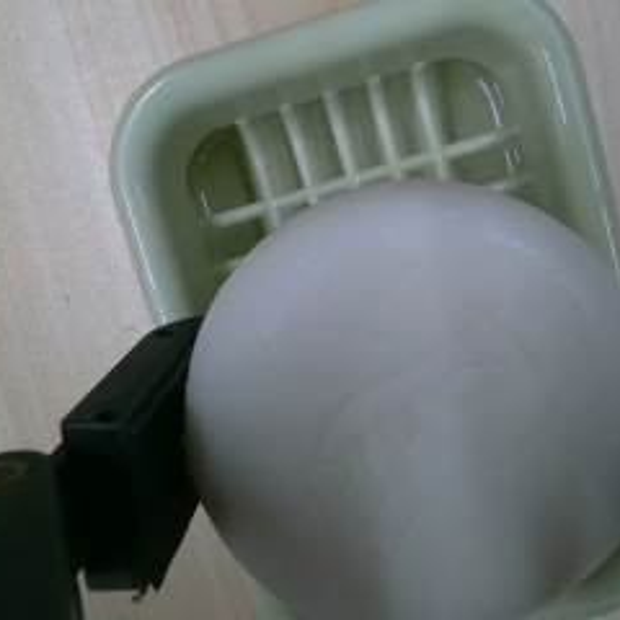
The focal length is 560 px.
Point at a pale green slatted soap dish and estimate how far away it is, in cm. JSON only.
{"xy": [404, 89], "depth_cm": 10.8}
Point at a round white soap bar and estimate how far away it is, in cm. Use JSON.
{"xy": [422, 419], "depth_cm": 6.6}
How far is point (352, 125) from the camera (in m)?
0.11
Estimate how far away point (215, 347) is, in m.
0.07
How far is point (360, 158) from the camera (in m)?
0.11
